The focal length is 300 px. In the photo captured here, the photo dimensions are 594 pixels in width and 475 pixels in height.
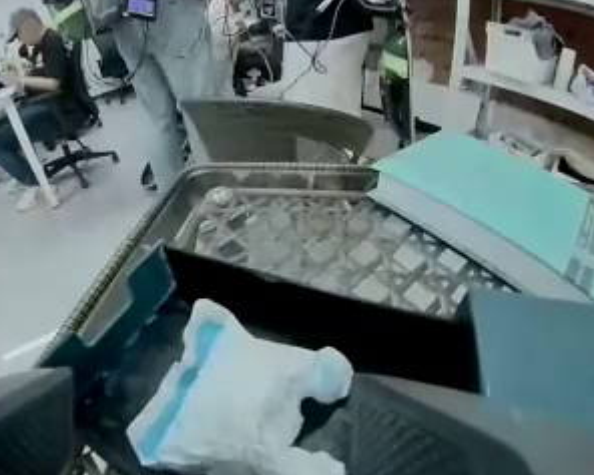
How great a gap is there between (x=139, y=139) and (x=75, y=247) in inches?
53.99

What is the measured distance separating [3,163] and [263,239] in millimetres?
1912

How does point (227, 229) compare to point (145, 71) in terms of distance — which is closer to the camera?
point (227, 229)

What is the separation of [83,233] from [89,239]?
0.264 ft

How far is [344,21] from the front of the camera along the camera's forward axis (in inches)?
33.31

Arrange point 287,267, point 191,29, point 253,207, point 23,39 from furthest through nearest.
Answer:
1. point 23,39
2. point 191,29
3. point 253,207
4. point 287,267

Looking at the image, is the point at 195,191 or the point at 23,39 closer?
the point at 195,191

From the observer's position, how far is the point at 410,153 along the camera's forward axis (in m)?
0.343

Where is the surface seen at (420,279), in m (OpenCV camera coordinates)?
(0.110, 0.037, 0.274)

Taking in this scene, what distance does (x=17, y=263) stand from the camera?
3.577 feet

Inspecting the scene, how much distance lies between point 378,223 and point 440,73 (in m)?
2.171

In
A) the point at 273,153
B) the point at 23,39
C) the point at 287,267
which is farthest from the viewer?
the point at 23,39

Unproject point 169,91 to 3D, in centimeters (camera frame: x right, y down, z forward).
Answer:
(-49.0, -60.4, 107.9)

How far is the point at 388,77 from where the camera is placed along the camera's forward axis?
937mm

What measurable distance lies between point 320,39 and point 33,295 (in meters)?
1.510

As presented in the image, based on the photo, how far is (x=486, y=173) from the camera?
317mm

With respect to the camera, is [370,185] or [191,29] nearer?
[370,185]

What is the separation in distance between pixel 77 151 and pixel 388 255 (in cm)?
226.8

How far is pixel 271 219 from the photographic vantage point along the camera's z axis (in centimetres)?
33.6

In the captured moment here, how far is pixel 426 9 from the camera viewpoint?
1.759m

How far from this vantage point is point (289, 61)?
3.230 ft

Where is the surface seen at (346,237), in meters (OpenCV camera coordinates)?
(0.050, 0.000, 0.316)

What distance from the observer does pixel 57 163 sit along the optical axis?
1637 millimetres
